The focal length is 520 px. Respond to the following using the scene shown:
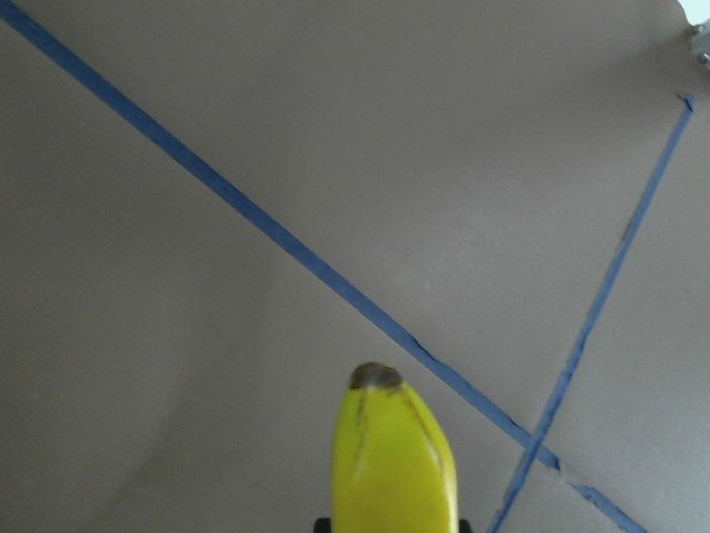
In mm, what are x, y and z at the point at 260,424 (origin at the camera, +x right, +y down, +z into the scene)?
(-51, 85, 281)

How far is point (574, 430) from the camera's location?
36.7 centimetres

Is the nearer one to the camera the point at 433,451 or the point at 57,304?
the point at 433,451

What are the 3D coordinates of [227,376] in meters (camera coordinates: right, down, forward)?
(-0.067, 0.058, 0.277)

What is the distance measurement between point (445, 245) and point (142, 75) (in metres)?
0.202

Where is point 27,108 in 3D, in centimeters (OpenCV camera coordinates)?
(-15.9, -7.7, 25.3)

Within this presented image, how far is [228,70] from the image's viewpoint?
296 mm

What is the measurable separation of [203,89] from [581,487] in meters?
0.357

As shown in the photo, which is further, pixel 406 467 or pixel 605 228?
pixel 605 228

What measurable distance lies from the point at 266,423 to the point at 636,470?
28.5cm

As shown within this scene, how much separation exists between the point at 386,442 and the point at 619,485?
11.72 inches

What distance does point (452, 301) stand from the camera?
1.110 ft

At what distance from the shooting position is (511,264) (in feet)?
1.183

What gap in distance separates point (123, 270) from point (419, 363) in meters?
0.177

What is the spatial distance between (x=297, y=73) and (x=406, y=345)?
177mm

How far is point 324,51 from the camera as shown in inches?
12.63

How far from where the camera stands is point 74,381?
9.79 inches

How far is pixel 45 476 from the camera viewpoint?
0.240 metres

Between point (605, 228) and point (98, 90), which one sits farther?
point (605, 228)

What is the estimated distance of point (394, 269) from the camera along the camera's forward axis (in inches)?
12.75

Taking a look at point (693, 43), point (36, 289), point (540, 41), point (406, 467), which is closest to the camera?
point (406, 467)

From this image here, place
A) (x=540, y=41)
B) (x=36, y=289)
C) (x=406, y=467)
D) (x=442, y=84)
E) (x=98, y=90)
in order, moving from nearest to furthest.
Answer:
(x=406, y=467)
(x=36, y=289)
(x=98, y=90)
(x=442, y=84)
(x=540, y=41)

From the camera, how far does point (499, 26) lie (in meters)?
0.379
